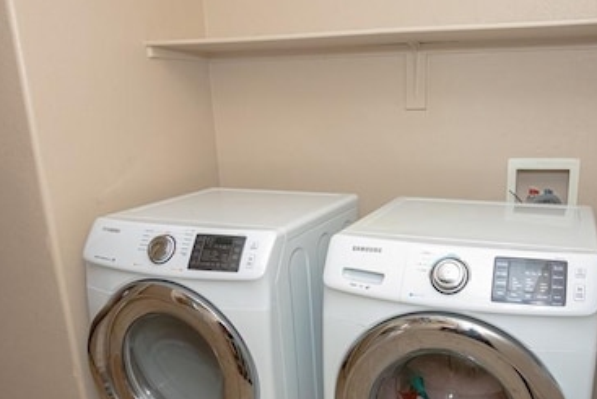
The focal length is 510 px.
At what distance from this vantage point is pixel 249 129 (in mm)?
2287

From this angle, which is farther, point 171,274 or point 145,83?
point 145,83

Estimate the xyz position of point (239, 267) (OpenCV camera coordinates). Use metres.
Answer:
(-0.14, 0.18, 1.32)

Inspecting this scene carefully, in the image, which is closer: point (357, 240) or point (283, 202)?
point (357, 240)

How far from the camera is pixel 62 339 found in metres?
1.73

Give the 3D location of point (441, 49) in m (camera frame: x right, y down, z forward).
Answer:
(0.53, -0.54, 1.85)

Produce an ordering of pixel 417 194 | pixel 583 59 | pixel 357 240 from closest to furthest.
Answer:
pixel 357 240 < pixel 583 59 < pixel 417 194

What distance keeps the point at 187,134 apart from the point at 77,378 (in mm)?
996

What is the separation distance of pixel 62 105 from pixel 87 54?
0.63 feet

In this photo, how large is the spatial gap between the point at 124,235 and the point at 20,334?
61cm

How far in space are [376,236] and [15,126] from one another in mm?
1096

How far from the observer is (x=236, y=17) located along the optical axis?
222cm

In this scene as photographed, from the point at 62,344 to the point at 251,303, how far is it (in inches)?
30.3

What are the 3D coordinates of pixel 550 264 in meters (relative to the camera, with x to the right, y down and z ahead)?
(0.53, 0.14, 1.00)

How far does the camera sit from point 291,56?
214 centimetres

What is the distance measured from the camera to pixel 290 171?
2230mm

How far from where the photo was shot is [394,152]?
1994mm

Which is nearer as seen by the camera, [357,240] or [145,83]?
[357,240]

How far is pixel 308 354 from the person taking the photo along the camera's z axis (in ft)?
4.99

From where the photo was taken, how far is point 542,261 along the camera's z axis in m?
1.01

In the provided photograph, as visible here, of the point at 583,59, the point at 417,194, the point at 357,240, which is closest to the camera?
the point at 357,240

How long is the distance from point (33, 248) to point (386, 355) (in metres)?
1.15

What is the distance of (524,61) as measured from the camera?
5.69 ft
